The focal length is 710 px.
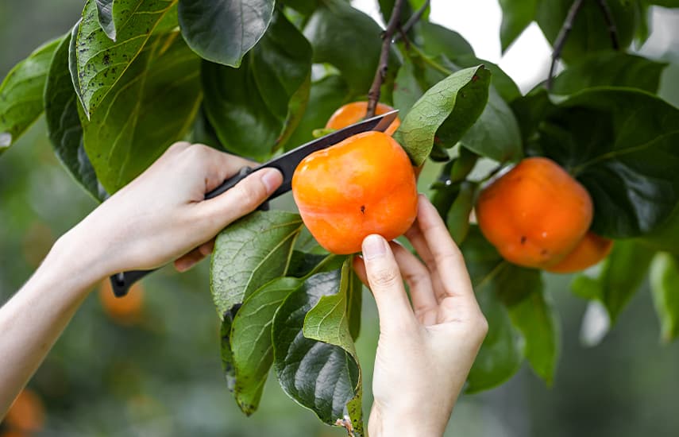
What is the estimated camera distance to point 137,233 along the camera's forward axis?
65 cm

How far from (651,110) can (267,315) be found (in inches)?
16.4

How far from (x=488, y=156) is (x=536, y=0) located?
315mm

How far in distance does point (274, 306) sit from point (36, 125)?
209 cm

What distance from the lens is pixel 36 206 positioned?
219cm

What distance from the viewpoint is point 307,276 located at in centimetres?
60

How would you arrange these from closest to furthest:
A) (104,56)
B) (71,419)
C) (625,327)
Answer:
(104,56) → (71,419) → (625,327)

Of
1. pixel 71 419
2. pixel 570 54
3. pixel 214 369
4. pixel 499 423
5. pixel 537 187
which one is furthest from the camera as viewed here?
pixel 499 423

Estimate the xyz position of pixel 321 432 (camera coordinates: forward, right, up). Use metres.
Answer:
(3.20, -0.08, -0.97)

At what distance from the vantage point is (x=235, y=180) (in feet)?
2.17

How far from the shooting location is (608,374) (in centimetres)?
784

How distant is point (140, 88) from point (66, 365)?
1.93 metres

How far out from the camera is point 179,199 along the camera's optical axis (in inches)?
25.3

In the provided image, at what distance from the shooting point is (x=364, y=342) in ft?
13.4

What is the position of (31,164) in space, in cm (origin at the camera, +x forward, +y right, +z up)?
(212, -92, 16)

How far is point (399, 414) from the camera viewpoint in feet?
1.73

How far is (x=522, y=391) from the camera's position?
7438 millimetres

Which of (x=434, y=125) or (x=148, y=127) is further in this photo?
(x=148, y=127)

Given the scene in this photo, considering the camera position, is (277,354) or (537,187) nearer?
(277,354)

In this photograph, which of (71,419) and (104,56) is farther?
(71,419)

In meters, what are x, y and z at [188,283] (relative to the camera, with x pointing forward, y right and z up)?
(2.88, -0.61, -0.26)

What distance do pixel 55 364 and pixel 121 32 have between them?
2.10m

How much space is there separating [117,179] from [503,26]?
0.50 meters
